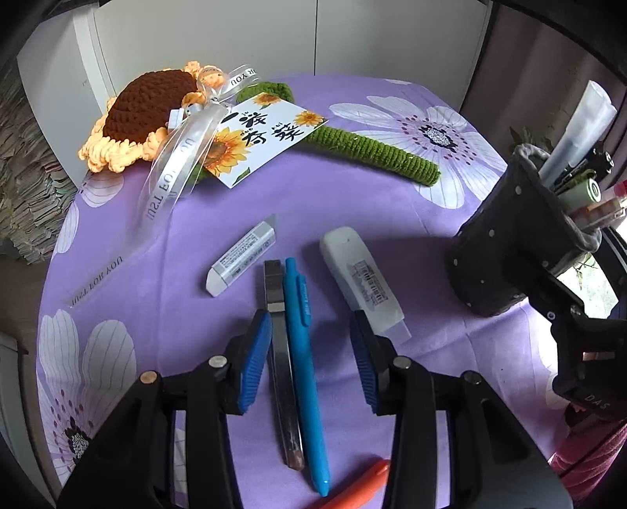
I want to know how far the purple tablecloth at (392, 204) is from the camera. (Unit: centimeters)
I'd estimate 18.1 centimeters.
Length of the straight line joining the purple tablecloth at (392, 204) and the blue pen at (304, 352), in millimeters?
131 millimeters
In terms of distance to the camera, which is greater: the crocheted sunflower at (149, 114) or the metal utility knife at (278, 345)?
That would be the crocheted sunflower.
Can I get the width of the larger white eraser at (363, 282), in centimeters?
I'd put it at 2.4 centimeters.
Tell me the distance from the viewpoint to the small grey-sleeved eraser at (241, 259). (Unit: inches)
Depth: 5.4 inches.
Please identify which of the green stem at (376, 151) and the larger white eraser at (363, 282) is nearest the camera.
The larger white eraser, by the look of it.
